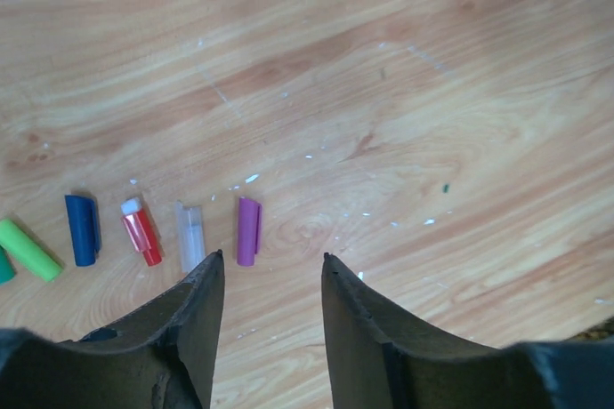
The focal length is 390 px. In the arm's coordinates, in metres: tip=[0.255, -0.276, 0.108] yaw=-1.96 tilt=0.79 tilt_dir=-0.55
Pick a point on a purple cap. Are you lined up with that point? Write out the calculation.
Purple cap: at (250, 208)
Going straight down, the gripper lands at: (252, 230)
Error right in the image ~ -0.001 m
Error up in the image ~ 0.014 m
Image right, in the arm's axes = (cos(yaw), sin(yaw)) = (cos(-1.96), sin(-1.96)) = (-0.379, -0.925)
Image up, in the arm's axes = (-sin(yaw), cos(yaw)) = (0.925, -0.379)
Move = error right * image right + error up * image up = -0.001 * (-0.379, -0.925) + 0.014 * (0.925, -0.379) = (0.013, -0.004) m
Goal = tip + move = (0.255, -0.276) + (0.013, -0.004) = (0.268, -0.280) m
Distance to move = sqrt(0.013**2 + (-0.004)**2) = 0.014 m
Lined up (within 0.02 m)? 0.014 < 0.02, so yes
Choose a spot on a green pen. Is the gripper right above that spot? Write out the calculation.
Green pen: at (12, 239)
Going straight down, the gripper lands at: (252, 230)
Error right in the image ~ -0.134 m
Error up in the image ~ -0.003 m
Image right, in the arm's axes = (cos(yaw), sin(yaw)) = (cos(-1.96), sin(-1.96)) = (-0.379, -0.925)
Image up, in the arm's axes = (-sin(yaw), cos(yaw)) = (0.925, -0.379)
Move = error right * image right + error up * image up = -0.134 * (-0.379, -0.925) + (-0.003) * (0.925, -0.379) = (0.048, 0.125) m
Goal = tip + move = (0.255, -0.276) + (0.048, 0.125) = (0.303, -0.151) m
Distance to move = sqrt(0.048**2 + 0.125**2) = 0.134 m
Lined up (within 0.02 m)? 0.134 >= 0.02, so no
